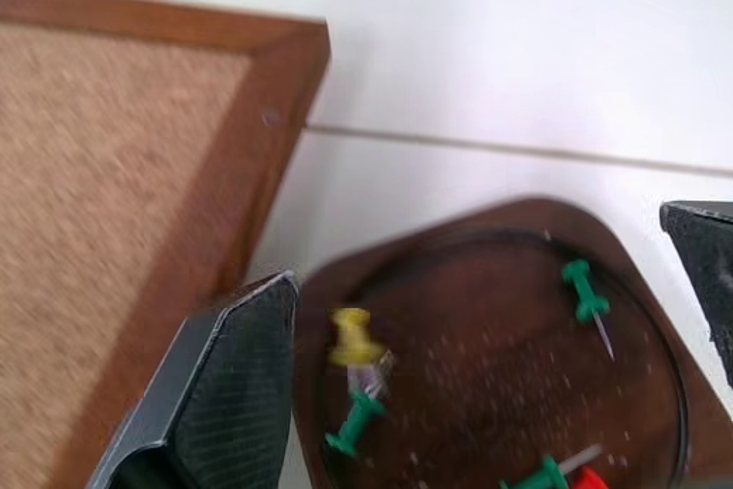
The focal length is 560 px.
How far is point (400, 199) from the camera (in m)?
0.177
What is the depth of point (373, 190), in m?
0.176
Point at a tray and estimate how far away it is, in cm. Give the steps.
Position in the image: (696, 424)
Opposite edges: (475, 212), (527, 474)
Apparent size = √((527 − 475)² + (474 − 212)²) = 267 px
Real size ≈ 7.7 cm
Depth = focal length × real size ÷ apparent size = 560 × 7.7 ÷ 267 = 16.1 cm
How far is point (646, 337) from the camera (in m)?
0.161
